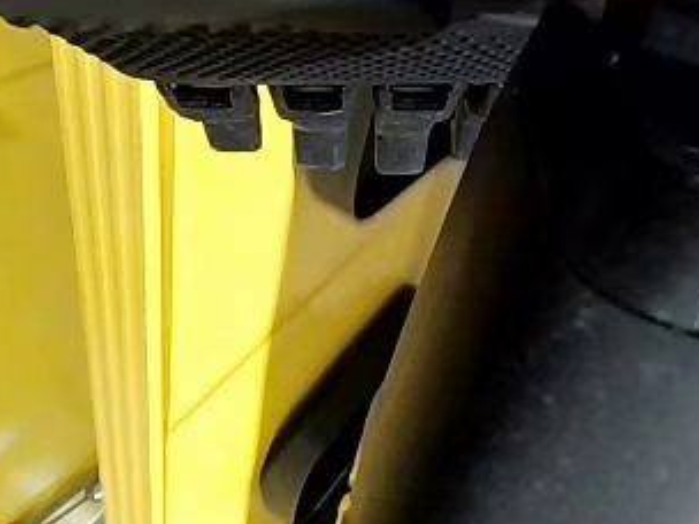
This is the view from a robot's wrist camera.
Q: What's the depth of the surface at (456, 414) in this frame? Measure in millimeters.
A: 73 mm
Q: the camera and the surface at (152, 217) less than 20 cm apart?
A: no
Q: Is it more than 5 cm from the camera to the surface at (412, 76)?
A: yes
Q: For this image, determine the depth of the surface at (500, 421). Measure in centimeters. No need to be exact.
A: 7 cm
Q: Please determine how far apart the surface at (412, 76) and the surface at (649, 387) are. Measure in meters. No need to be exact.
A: 0.05 m
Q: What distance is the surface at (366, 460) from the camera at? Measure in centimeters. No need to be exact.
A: 9 cm
